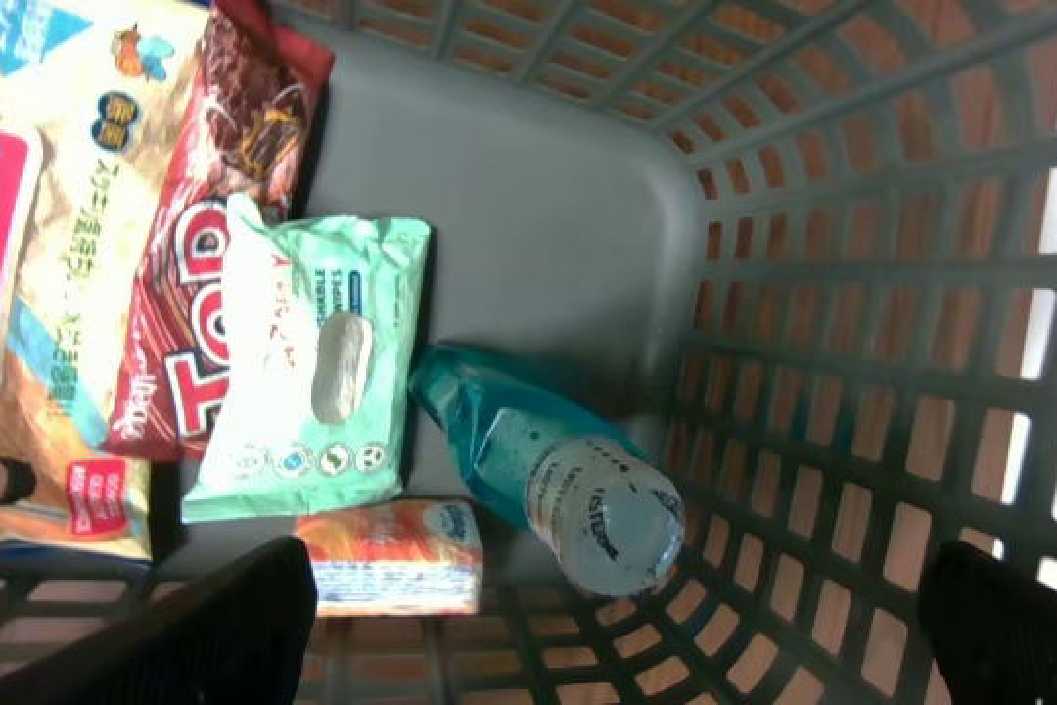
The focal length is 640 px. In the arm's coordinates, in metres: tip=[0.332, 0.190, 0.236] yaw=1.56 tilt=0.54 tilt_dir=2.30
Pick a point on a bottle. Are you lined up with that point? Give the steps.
Bottle: pixel (556, 470)
Where the gripper would land: (452, 413)
Offset right in the image ≈ 0.013 m
Offset up in the image ≈ -0.002 m
Image right, in the arm's axes = (cos(yaw), sin(yaw)) = (cos(1.56), sin(1.56)) = (0.011, 1.000)
Image up, in the arm's axes = (-sin(yaw), cos(yaw)) = (-1.000, 0.011)
Move = offset right × image right + offset up × image up = 0.013 × (0.011, 1.000) + (-0.002) × (-1.000, 0.011) = (0.002, 0.013) m
Target = tip + move = (0.332, 0.190) + (0.002, 0.013) = (0.334, 0.203) m
Length of the move = √(0.002² + 0.013²) = 0.013 m
Lined up (within 0.02 m)? 0.013 < 0.02, so yes
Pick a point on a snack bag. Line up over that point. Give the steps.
Snack bag: pixel (325, 273)
Where the gripper would land: (452, 413)
Offset right in the image ≈ -0.040 m
Offset up in the image ≈ 0.049 m
Image right, in the arm's axes = (cos(yaw), sin(yaw)) = (cos(1.56), sin(1.56)) = (0.011, 1.000)
Image up, in the arm's axes = (-sin(yaw), cos(yaw)) = (-1.000, 0.011)
Move = offset right × image right + offset up × image up = -0.040 × (0.011, 1.000) + 0.049 × (-1.000, 0.011) = (-0.049, -0.039) m
Target = tip + move = (0.332, 0.190) + (-0.049, -0.039) = (0.283, 0.151) m
Length of the move = √((-0.049)² + (-0.039)²) = 0.063 m
Lined up to begin with (within 0.02 m)? 0.063 ≥ 0.02, so no
